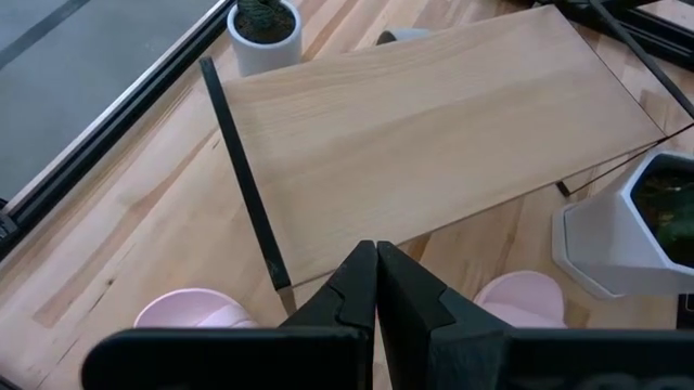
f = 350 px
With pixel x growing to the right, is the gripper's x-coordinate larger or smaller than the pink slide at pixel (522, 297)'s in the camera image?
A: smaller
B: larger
A
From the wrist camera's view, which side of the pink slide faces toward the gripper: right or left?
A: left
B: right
A
